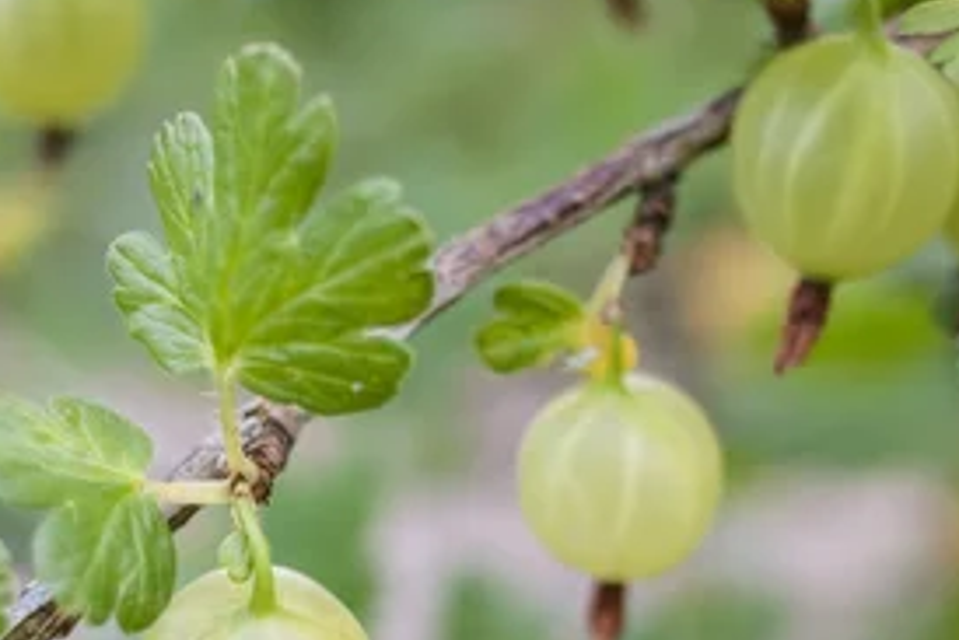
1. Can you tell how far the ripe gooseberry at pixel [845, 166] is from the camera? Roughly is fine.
~21 cm
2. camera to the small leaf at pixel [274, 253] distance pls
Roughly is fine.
~20 cm
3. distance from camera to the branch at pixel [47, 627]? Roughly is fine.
~20 cm
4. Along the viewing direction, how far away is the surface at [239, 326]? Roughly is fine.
~20 cm
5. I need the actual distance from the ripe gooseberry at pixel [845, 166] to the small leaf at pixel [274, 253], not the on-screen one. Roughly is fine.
~4 cm
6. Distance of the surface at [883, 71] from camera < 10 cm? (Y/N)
N
